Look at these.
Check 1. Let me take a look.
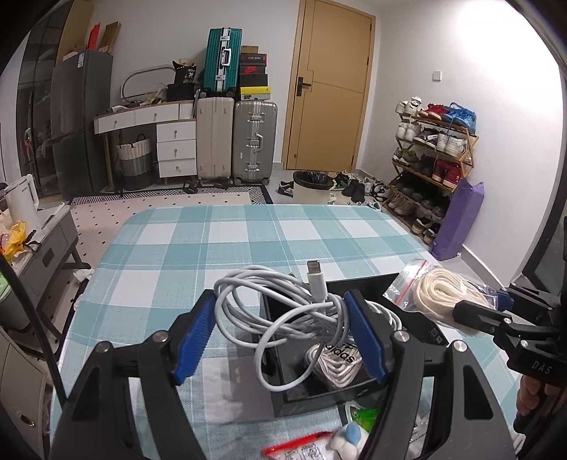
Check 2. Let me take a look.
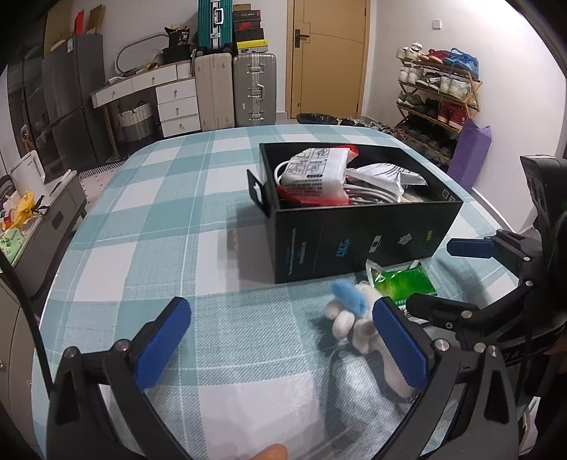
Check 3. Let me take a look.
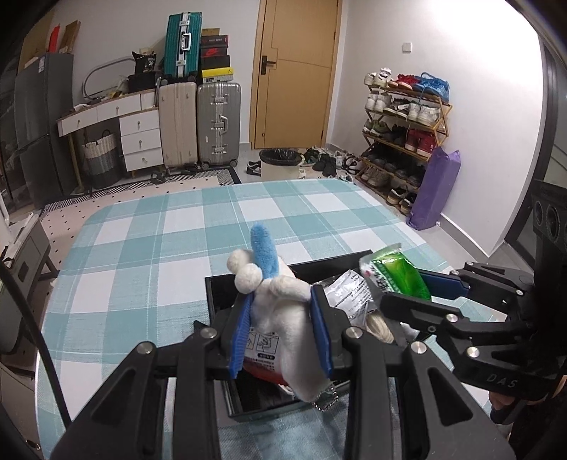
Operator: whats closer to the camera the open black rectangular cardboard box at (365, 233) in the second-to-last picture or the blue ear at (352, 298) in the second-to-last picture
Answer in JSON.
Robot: {"estimate": "blue ear"}
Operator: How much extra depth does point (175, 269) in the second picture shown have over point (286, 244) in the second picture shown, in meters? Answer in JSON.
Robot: {"estimate_m": 0.04}
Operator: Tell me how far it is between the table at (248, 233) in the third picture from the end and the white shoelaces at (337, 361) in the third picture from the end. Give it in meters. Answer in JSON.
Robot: {"estimate_m": 0.30}
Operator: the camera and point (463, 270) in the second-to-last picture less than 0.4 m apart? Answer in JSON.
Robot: {"estimate": true}
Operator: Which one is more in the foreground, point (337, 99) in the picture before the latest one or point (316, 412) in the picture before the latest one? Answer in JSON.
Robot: {"estimate": "point (316, 412) in the picture before the latest one"}
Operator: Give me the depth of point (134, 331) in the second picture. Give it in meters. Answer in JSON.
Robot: {"estimate_m": 0.13}
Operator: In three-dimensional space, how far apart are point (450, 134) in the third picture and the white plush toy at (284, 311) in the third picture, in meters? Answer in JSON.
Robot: {"estimate_m": 1.67}
